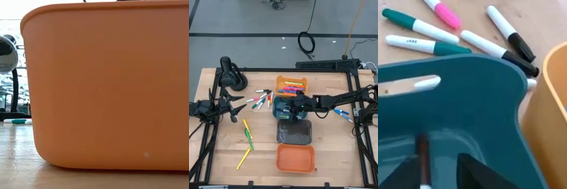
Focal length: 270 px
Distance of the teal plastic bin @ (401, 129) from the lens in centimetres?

20.9 centimetres

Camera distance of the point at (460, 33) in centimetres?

31.0 centimetres

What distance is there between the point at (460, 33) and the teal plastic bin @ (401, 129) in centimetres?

14.5 centimetres

